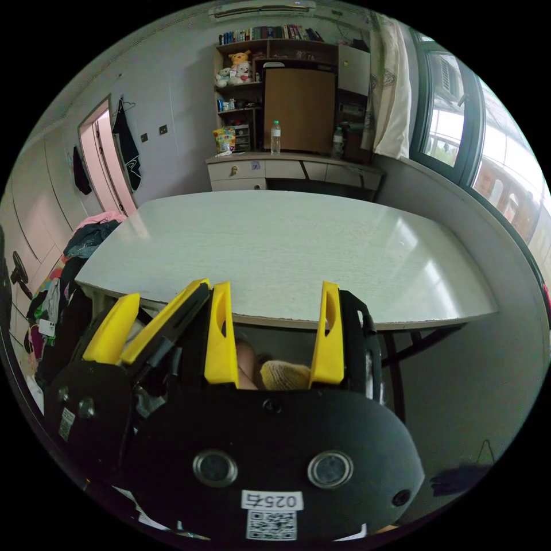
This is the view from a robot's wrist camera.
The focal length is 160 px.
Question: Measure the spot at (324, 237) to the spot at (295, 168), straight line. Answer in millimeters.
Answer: Straight line: 1040 mm.

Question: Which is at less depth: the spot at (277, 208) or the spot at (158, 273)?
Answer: The spot at (158, 273) is closer.

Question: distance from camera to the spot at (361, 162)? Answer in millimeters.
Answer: I'd say 1038 mm.

